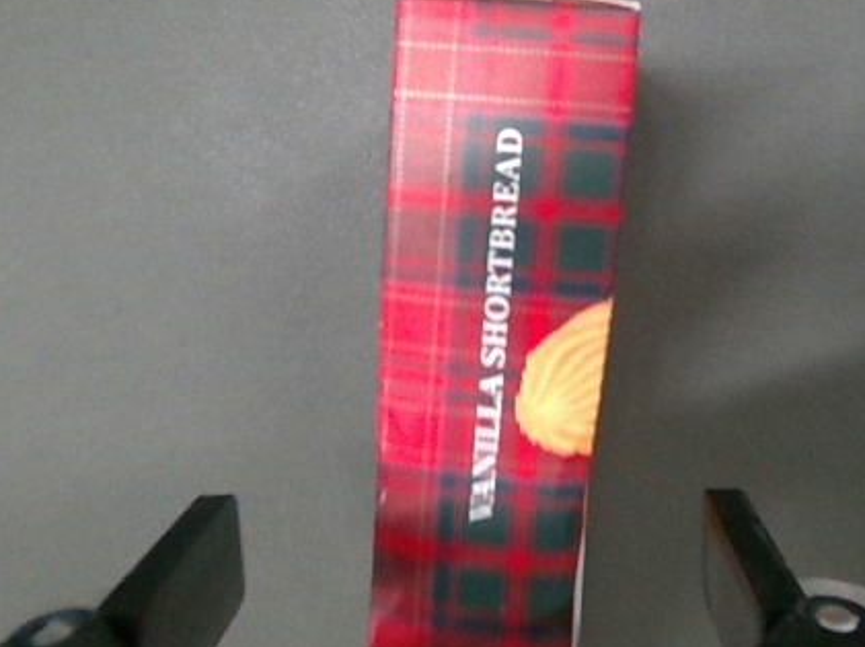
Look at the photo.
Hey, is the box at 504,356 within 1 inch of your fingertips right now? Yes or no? No.
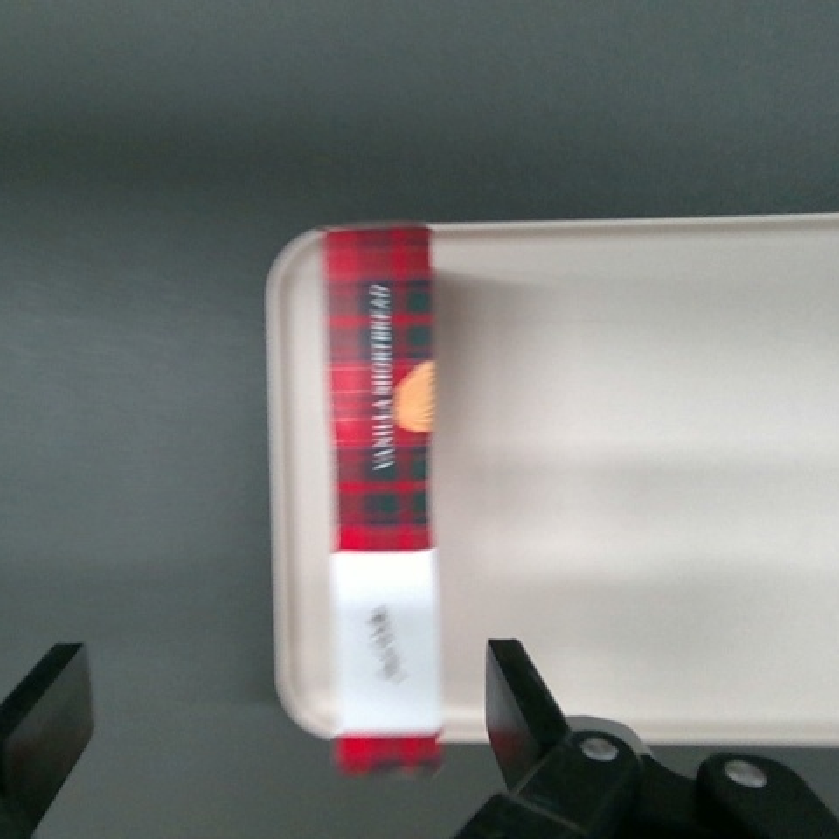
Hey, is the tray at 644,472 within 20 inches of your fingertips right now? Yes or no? Yes.
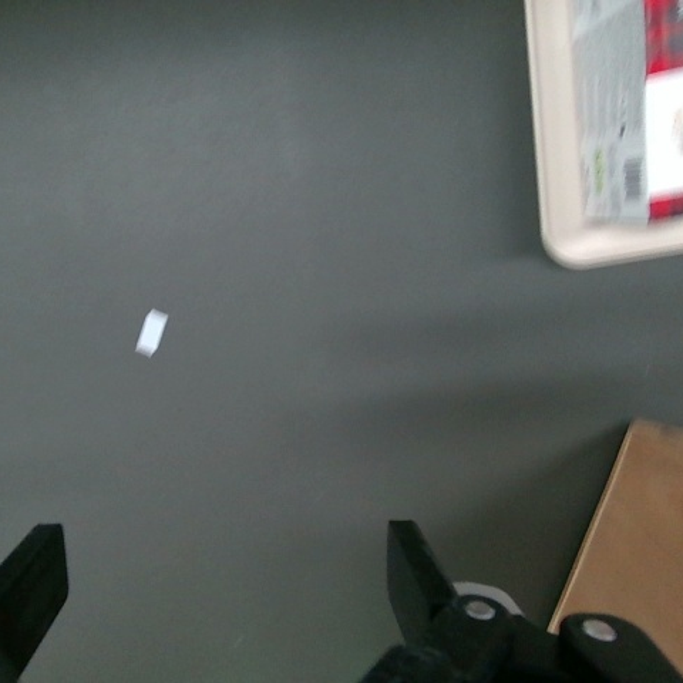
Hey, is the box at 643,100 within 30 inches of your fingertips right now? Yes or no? Yes.
